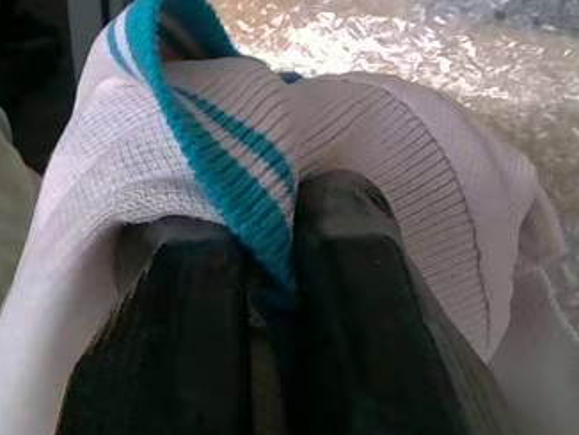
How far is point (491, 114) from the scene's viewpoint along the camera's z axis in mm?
245

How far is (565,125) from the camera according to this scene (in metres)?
0.238

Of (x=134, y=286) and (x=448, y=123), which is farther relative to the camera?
(x=448, y=123)

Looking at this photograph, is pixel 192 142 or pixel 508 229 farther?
pixel 508 229

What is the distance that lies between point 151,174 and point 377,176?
0.037 m

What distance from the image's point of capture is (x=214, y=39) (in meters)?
0.110

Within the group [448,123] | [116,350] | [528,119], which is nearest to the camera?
[116,350]

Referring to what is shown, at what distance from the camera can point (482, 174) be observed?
11.9cm

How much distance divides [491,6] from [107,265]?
193mm

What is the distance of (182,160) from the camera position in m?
0.080

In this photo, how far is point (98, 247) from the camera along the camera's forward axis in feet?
0.273

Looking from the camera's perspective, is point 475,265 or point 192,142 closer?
point 192,142

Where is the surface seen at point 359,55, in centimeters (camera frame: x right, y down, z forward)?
(2.5, -5.8, 25.8)

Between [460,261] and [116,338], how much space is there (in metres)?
0.066

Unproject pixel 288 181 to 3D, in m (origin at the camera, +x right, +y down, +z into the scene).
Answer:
(0.000, -0.004, 0.083)

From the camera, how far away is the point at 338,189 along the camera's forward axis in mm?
87

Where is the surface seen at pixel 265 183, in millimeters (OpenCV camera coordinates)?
(-3, -4, 80)

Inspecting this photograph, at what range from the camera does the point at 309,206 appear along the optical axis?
0.082 m

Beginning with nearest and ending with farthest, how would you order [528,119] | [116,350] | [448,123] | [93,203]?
[116,350]
[93,203]
[448,123]
[528,119]

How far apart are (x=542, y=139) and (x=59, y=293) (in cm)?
19.5

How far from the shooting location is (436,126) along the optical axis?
115 millimetres

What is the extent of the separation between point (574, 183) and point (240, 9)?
13.4 cm
